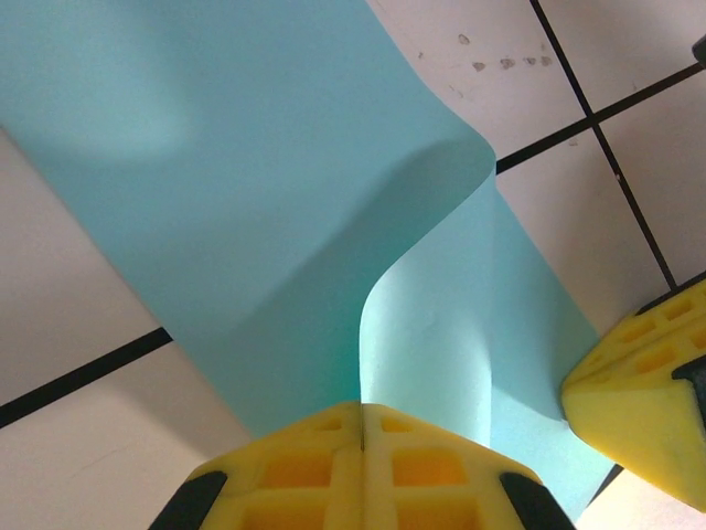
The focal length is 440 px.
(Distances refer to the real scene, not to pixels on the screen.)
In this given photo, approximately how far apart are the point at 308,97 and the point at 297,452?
8.9 centimetres

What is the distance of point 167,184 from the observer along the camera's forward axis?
0.334ft

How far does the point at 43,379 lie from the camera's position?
0.088m

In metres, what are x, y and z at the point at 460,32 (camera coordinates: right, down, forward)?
(0.035, -0.075, 0.139)

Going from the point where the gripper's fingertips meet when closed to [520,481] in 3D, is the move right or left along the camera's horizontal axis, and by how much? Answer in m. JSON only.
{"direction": "right", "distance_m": 0.023}

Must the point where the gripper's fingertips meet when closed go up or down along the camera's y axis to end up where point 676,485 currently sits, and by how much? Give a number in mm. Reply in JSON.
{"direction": "down", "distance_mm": 18}

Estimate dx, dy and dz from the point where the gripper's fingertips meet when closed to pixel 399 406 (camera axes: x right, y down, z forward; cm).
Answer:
(1.1, 0.1, 1.8)

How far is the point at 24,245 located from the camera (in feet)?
0.297

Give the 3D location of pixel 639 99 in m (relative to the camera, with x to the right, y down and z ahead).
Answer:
(0.109, -0.064, 0.164)

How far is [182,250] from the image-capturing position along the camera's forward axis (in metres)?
0.101

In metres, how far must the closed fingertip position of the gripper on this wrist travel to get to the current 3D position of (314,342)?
0.024

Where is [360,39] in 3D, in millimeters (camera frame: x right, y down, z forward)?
(3, -66, 126)

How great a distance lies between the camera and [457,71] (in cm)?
13.6

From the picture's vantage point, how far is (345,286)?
0.372 ft

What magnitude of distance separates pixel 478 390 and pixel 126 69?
12.1cm

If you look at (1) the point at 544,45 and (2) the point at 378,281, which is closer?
(2) the point at 378,281

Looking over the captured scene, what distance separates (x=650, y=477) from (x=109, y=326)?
13.5 centimetres

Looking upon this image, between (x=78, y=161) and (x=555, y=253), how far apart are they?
134 mm

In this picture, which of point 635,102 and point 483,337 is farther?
point 635,102

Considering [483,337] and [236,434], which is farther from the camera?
[483,337]

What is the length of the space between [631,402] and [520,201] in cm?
6.4

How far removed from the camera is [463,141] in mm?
133

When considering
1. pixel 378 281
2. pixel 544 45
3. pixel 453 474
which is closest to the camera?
pixel 453 474

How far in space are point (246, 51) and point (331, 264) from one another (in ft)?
0.196

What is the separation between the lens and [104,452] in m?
0.090

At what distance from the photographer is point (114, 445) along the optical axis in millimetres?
91

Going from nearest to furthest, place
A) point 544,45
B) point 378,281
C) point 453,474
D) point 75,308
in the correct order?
point 453,474
point 75,308
point 378,281
point 544,45
